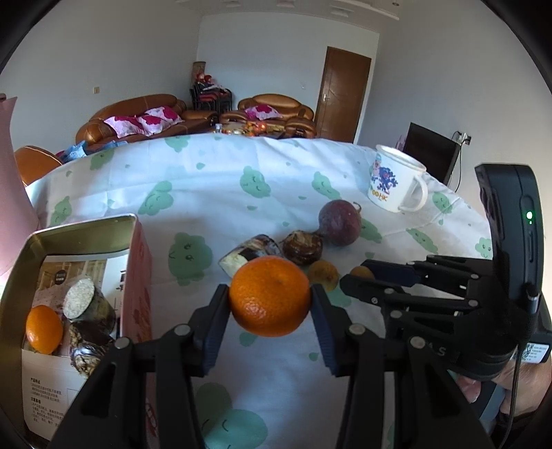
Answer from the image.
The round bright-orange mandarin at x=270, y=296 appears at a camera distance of 10 centimetres.
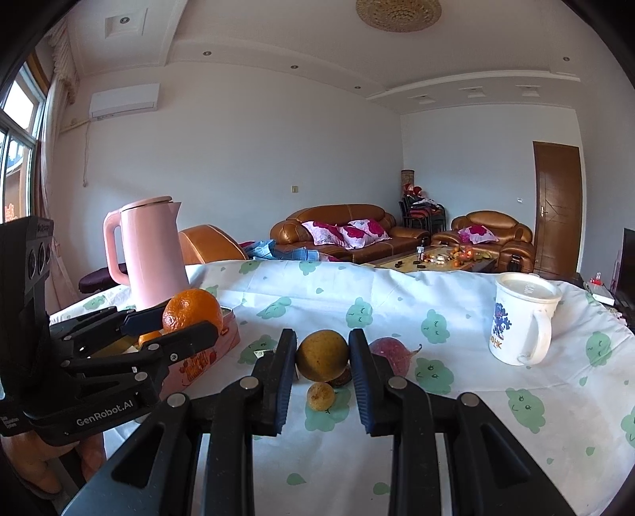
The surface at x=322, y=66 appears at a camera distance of 242 centimetres.
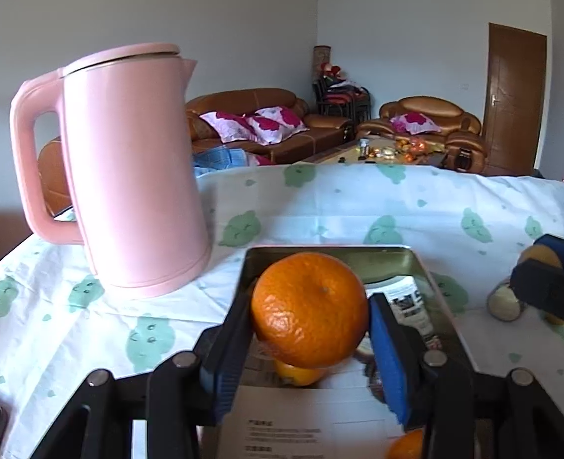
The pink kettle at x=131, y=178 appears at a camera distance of 23 centimetres.
